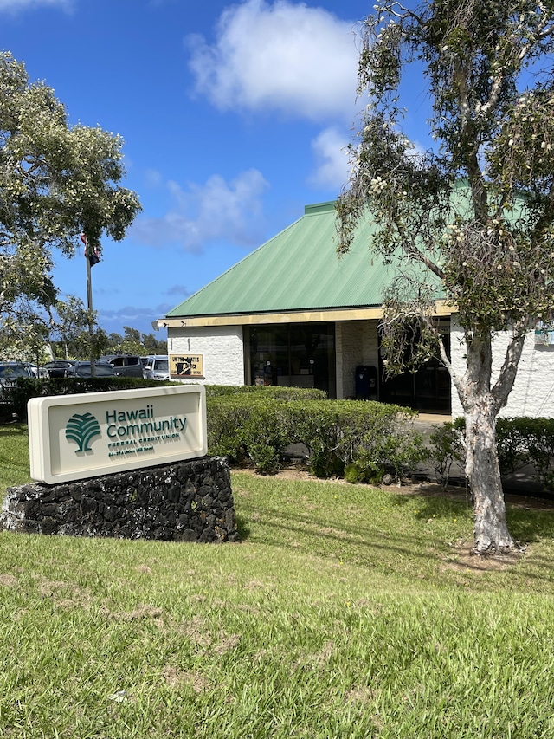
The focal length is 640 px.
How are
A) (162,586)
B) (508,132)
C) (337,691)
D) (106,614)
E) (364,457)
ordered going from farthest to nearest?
(364,457) > (508,132) > (162,586) > (106,614) > (337,691)

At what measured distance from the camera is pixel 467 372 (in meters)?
7.83

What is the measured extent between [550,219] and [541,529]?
388cm

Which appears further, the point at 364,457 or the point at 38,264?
the point at 38,264

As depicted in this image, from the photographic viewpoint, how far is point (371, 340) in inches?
835

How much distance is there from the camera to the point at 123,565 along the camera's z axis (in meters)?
5.50

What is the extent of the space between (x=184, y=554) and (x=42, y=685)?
11.7 feet

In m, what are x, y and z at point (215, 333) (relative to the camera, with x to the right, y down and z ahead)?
(-2.11, -1.24, 21.88)

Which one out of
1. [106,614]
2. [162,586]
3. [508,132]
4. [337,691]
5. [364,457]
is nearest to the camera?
[337,691]

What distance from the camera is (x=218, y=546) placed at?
768 cm

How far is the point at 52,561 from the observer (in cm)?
524

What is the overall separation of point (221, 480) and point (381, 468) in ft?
11.1

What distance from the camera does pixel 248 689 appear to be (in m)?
3.11

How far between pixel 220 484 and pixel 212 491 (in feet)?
0.50

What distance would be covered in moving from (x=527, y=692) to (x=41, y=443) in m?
5.42

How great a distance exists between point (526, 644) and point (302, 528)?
523 centimetres

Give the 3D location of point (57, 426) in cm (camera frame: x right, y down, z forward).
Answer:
(-245, 64, 718)

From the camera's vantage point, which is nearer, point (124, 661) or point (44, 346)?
point (124, 661)

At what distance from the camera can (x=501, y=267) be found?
6.46 m

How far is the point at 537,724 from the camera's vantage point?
2910mm

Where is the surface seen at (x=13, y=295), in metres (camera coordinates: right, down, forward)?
(-6.61, -1.84, 16.11)

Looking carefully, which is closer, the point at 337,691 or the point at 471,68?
the point at 337,691

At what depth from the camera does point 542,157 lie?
6.45 meters
